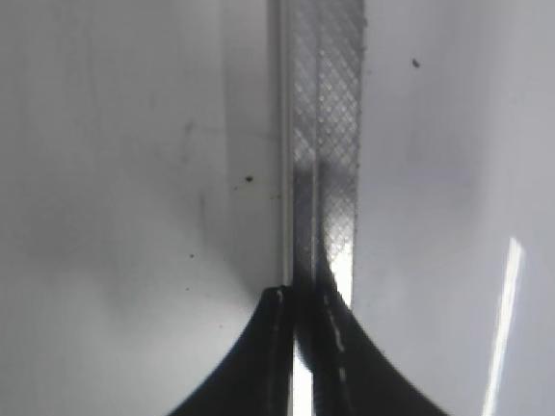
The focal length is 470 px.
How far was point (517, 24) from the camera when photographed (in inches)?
4.24

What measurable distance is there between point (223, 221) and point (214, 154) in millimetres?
15

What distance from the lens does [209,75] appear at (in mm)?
95

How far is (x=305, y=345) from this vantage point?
12.0 centimetres

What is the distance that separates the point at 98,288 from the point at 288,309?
4.5cm

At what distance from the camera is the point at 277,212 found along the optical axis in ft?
0.344

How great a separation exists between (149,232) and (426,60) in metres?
0.071

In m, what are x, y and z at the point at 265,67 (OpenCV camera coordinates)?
(-0.002, -0.028, 0.095)

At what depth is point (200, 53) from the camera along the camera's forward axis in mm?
93

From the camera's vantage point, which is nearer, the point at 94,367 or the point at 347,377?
the point at 347,377

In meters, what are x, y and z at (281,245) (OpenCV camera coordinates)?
(0.001, 0.009, 0.109)

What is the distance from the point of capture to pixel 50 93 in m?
0.098

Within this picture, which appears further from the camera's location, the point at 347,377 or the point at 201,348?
the point at 201,348

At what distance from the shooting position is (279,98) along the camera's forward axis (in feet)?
0.318

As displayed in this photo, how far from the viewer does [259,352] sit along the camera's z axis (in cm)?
8.8

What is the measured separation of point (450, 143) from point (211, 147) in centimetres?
5.3

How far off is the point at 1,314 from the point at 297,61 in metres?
0.087

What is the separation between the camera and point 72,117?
0.328 ft

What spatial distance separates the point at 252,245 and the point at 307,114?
0.032 metres

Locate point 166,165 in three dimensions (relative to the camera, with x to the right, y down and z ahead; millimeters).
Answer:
(-24, -9, 100)
